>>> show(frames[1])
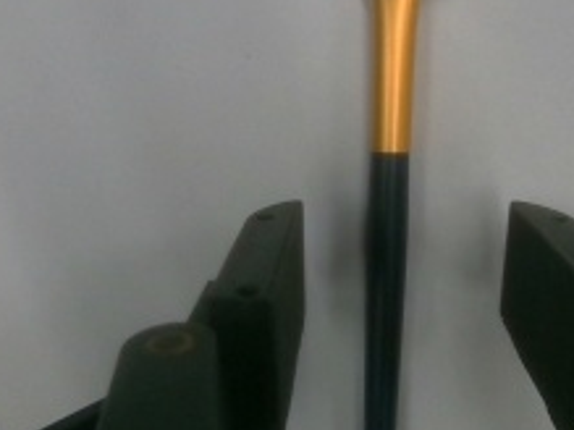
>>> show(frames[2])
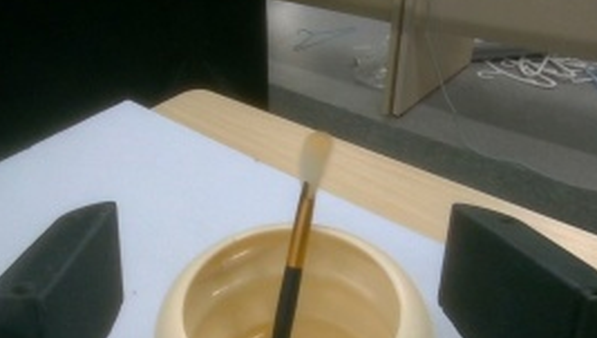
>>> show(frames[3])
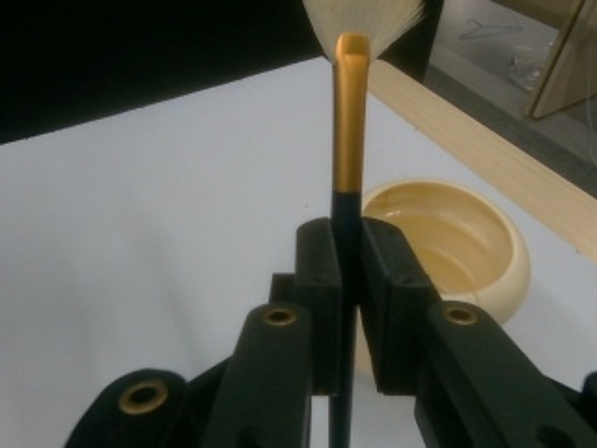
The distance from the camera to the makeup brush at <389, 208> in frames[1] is 11.1 cm.
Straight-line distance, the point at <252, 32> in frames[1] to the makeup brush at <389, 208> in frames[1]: 4.4 cm.
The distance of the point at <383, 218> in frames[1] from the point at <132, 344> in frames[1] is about 6.0 cm.
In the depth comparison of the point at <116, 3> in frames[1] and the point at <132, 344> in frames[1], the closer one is the point at <132, 344> in frames[1].
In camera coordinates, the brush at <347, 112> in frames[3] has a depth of 7.7 cm.
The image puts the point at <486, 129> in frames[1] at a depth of 11.1 cm.
